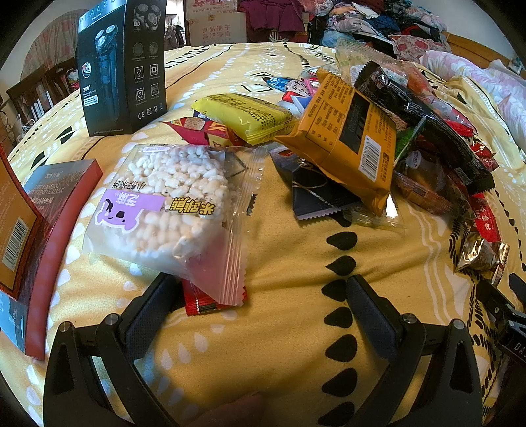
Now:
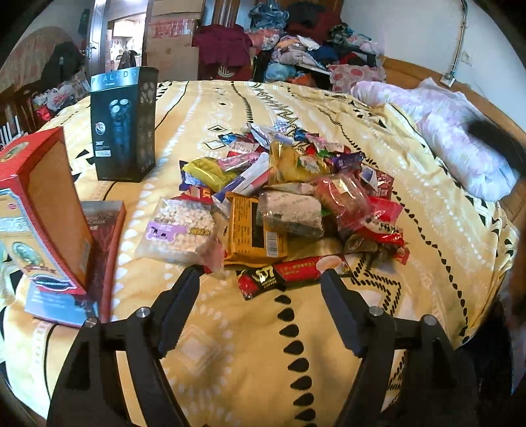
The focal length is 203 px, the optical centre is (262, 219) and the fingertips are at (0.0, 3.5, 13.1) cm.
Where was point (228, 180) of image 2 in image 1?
[268, 119]
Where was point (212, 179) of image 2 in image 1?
[238, 116]
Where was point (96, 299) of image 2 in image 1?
[27, 313]
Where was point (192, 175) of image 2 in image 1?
[207, 116]
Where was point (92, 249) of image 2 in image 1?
[34, 233]
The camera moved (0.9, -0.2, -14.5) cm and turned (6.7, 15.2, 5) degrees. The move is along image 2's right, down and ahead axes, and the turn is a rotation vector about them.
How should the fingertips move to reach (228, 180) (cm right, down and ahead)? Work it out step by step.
Same point in image 1: (268, 119)
Lens distortion: too large to triangulate
Depth ≈ 29.8 cm
Right of the camera = (x − centre x) × depth / focal length = (228 − 262) × 29.8 / 203 = -5.0 cm
Down from the camera = (y − centre y) × depth / focal length = (180 − 219) × 29.8 / 203 = -5.7 cm
Offset = (right, down, depth) − fingertips = (-5.0, -5.7, 29.8) − (0.0, 3.5, 13.1) = (-5.0, -9.2, 16.7) cm
Is that point where the fingertips would close? no
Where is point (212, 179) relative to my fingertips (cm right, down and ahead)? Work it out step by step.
Same point in image 1: (238, 116)
Lens distortion: noticeable, but triangulation still works here
Corrected for the turn = (238, 116) rotated by (-6.7, -15.2, -5) degrees = (175, 143)
Parallax in x = 175 − 212 = -37 px
Pixels from centre = 175 − 262 = -87 px
Depth = (focal length × move right − pixels from centre × move ahead) / parallax = (203 × 0.9 − (-87) × (-14.5)) / (-37) = (182.7 − 1261.5) / (-37) = -1078.8 / (-37) = 29.2 cm
Right of the camera ≈ -7.3 cm
Down from the camera ≈ -5.9 cm
Offset = (right, down, depth) − fingertips = (-7.3, -5.9, 29.2) − (0.0, 3.5, 13.1) = (-7.3, -9.4, 16.1) cm
Is that point where the fingertips would close? no
